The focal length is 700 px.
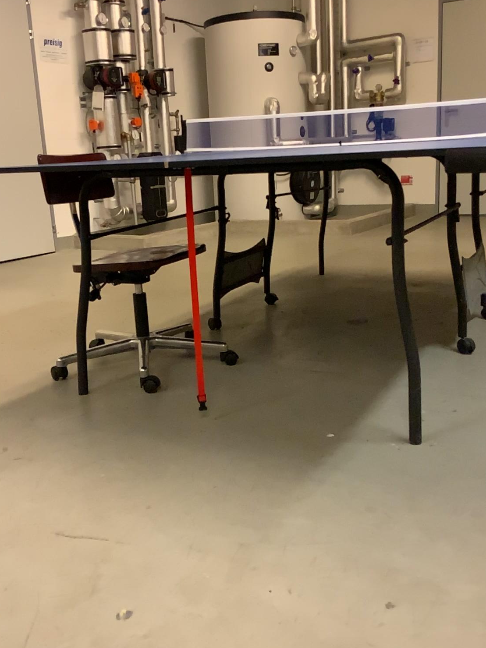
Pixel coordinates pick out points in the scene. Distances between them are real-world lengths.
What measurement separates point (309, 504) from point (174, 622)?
0.46 m

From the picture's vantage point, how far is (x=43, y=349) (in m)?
2.89

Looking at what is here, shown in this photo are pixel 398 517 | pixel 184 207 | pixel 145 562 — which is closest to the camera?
pixel 145 562

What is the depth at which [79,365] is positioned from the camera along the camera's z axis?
2324 mm

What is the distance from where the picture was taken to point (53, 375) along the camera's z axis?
2.46 metres

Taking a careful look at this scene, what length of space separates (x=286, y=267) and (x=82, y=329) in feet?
7.05

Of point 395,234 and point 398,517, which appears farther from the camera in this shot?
point 395,234

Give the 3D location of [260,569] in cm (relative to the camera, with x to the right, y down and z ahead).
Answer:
(3, 46, 131)

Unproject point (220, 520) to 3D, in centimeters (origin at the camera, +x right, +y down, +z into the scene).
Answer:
(-5, 42, 150)

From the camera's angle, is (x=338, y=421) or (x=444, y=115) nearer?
(x=338, y=421)

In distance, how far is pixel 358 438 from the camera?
6.14ft

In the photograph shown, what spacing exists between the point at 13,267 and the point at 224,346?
108 inches

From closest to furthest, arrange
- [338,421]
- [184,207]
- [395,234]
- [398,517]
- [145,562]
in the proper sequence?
[145,562]
[398,517]
[395,234]
[338,421]
[184,207]

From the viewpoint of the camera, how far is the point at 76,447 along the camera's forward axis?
190 cm

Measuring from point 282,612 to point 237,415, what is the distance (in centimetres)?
91

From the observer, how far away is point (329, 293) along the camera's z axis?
360 cm

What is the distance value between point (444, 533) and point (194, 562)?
1.63 ft

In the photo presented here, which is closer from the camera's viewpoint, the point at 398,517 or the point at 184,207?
the point at 398,517

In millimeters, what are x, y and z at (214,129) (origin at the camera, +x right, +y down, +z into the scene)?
(-132, -890, 3166)

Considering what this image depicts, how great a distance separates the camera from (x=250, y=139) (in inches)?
119

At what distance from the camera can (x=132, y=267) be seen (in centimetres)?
243

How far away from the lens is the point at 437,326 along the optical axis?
290 cm

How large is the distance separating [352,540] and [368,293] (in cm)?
232
